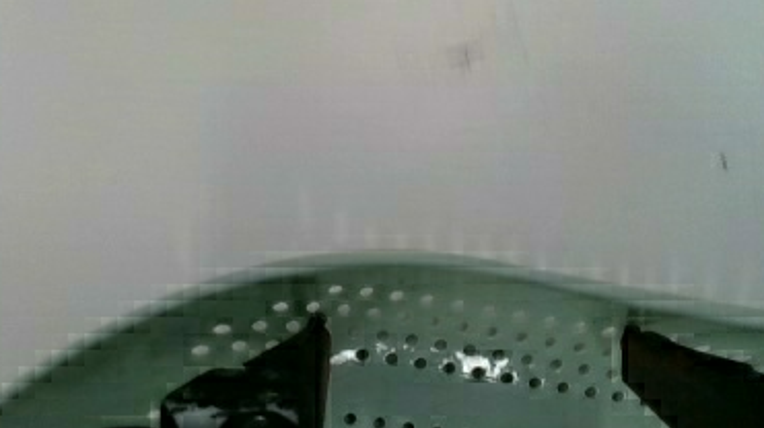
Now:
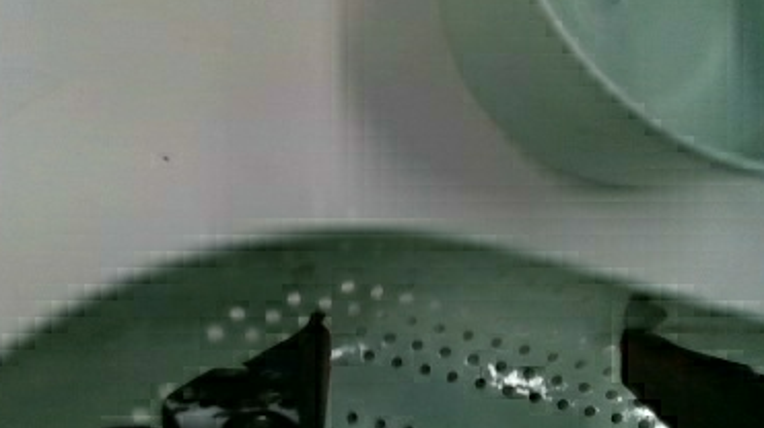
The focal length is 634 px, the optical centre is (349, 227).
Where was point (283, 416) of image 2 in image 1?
on the gripper
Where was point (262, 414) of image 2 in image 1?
on the gripper
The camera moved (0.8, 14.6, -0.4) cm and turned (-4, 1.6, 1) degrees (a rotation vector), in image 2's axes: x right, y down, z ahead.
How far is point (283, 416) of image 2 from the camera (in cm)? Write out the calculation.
Match in image 1: it moves with the camera, so can't triangulate
Depth by eye ≈ 10.6 cm
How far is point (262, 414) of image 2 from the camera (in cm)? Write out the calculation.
Match in image 1: it moves with the camera, so can't triangulate
Depth by eye ≈ 10.5 cm
